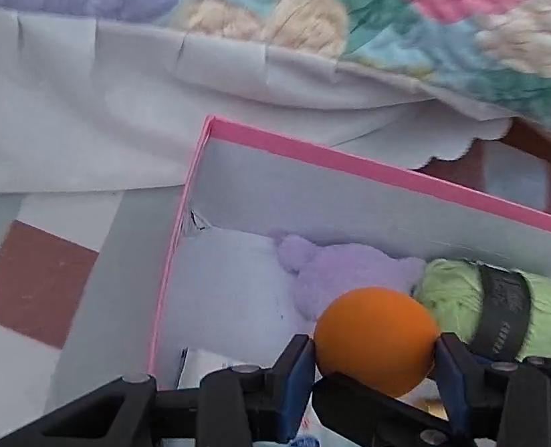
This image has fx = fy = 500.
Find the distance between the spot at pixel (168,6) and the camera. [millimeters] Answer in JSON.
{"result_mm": 250}
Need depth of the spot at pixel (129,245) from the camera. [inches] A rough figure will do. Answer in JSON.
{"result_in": 13}
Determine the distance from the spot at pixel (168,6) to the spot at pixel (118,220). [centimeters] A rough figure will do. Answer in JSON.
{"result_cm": 14}
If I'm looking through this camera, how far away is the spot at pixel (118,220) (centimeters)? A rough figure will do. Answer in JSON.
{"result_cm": 32}
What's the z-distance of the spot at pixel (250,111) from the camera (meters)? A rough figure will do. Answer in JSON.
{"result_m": 0.32}
